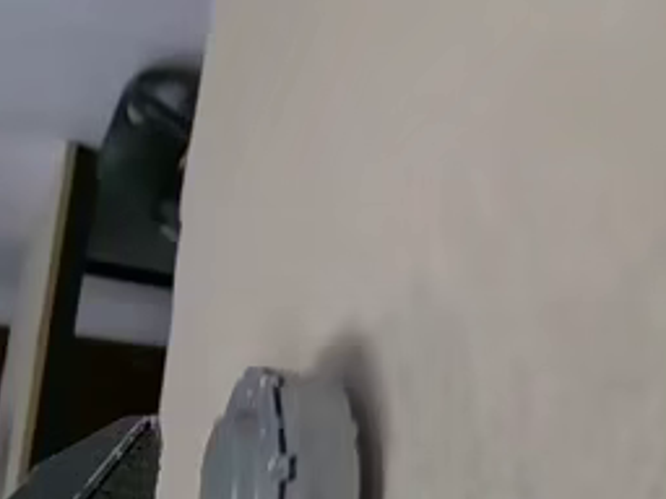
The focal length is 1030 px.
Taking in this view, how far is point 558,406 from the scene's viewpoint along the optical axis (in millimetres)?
227

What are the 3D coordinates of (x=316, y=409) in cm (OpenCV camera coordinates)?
(-0.5, 5.1, 32.3)

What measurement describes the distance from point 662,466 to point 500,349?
68 millimetres

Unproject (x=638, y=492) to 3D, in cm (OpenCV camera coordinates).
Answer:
(5.9, 4.7, 19.5)

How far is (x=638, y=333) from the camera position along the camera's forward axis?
0.205m

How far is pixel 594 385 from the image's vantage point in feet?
0.707

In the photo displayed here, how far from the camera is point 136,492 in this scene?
3.80 inches

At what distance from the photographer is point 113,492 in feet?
0.291

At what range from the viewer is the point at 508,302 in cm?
25.3

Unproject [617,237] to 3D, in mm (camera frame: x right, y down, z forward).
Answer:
(61, -2, 217)

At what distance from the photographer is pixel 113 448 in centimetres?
9.4

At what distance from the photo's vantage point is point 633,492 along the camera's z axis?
0.646ft

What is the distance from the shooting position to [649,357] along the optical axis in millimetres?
201
